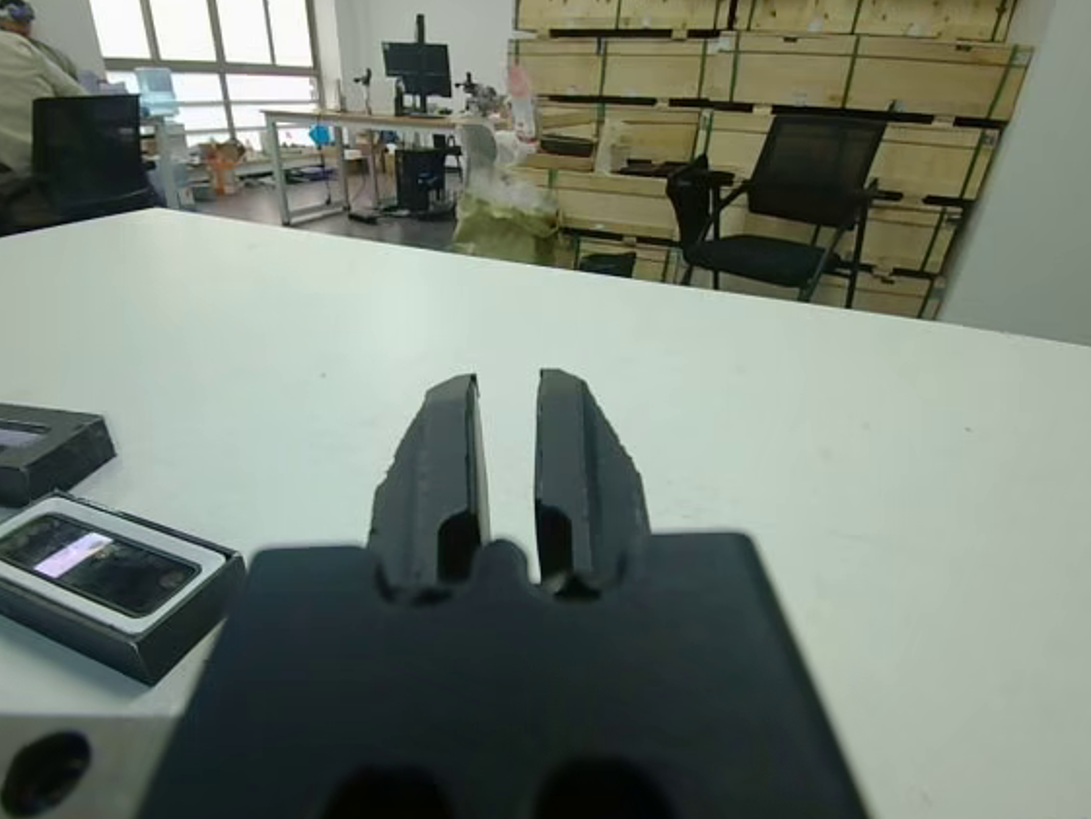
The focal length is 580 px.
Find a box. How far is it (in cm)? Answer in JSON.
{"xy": [148, 652], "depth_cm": 19.5}
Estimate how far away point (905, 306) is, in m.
2.34
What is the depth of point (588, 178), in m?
2.65
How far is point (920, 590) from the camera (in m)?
0.25
